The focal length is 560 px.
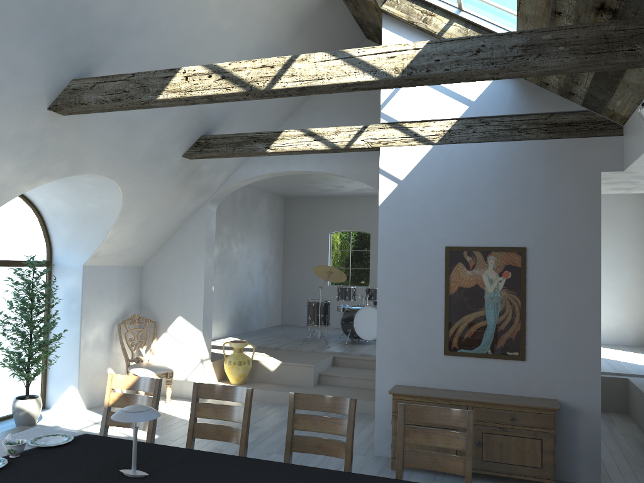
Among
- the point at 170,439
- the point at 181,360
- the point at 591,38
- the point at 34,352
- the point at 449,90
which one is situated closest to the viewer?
the point at 591,38

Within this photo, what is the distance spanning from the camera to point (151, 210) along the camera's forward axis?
699 centimetres

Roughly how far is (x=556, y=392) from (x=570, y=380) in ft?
0.54

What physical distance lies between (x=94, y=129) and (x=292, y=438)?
3.34 m

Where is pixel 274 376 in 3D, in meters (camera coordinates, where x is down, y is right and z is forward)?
(1.95, -0.69, 8.07)

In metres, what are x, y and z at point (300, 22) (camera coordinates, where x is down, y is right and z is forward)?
(-2.33, -0.22, 5.93)

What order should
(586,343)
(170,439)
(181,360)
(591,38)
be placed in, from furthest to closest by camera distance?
(181,360) → (170,439) → (586,343) → (591,38)

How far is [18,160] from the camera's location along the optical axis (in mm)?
4826

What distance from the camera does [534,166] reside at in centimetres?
519

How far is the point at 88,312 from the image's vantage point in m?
7.02

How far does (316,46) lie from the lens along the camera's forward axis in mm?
6502

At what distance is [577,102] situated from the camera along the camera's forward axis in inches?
200

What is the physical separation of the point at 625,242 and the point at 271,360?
23.6ft

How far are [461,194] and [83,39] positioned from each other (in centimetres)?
355

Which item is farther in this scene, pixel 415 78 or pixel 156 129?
pixel 156 129

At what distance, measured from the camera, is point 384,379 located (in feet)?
18.2

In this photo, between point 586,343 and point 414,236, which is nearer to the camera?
point 586,343

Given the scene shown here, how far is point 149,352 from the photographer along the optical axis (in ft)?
25.4

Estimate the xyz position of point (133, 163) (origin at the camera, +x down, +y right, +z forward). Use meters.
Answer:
(-0.83, -2.02, 5.96)

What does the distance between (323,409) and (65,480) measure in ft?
5.21

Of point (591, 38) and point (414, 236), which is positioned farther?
point (414, 236)

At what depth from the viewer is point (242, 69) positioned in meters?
4.02

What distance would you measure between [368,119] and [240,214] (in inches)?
179
